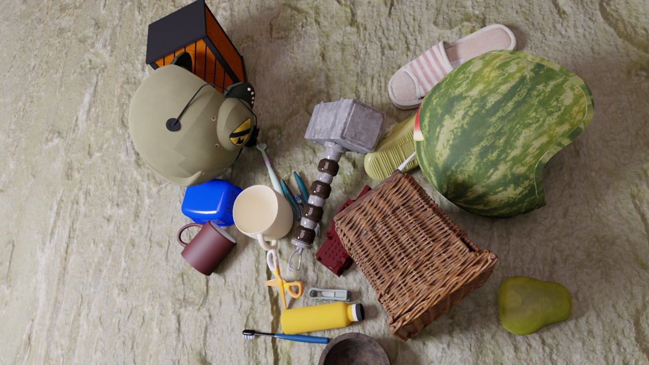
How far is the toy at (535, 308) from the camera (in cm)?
71.6
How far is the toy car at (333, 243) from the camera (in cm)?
85.0
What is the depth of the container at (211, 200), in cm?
97.3
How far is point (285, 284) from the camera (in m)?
0.844
